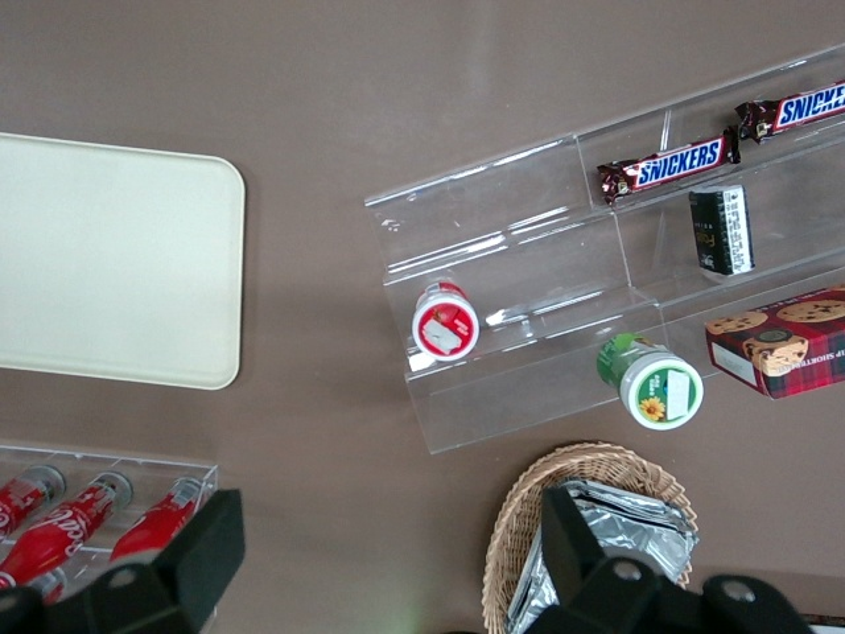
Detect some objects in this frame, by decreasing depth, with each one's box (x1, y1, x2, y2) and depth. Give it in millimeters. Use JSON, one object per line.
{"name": "wicker basket", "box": [482, 442, 697, 634], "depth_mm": 590}
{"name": "clear plastic organizer", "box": [366, 46, 845, 453], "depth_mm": 559}
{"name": "silver foil pouch", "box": [506, 478, 698, 634], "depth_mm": 526}
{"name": "snickers candy bar", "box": [597, 125, 741, 203], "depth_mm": 485}
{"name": "small black box", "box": [689, 185, 754, 275], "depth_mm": 431}
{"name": "red white round container", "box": [412, 281, 479, 362], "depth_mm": 396}
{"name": "green white round container", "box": [597, 333, 704, 431], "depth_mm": 361}

